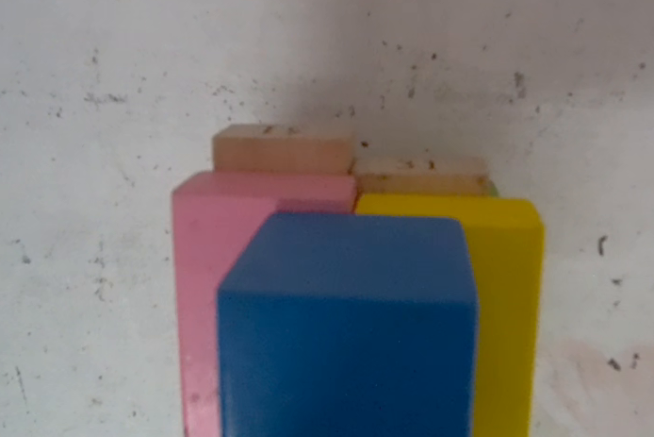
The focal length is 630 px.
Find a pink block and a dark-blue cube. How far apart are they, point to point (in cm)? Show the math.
Pink block: at (227, 203), depth ≈ 9.9 cm
Dark-blue cube: at (346, 297), depth ≈ 7.0 cm
Difference across the image ≈ 2.2 cm
Depth difference = 9.9 − 7.0 = 2.9 cm
Straight-line distance = √(difference across the image² + depth difference²) = √(2.2² + 2.9²) = 3.6 cm
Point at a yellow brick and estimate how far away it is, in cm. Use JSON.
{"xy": [503, 230], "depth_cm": 9.8}
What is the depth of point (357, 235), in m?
0.087
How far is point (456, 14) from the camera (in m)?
0.147
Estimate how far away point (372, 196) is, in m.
0.106
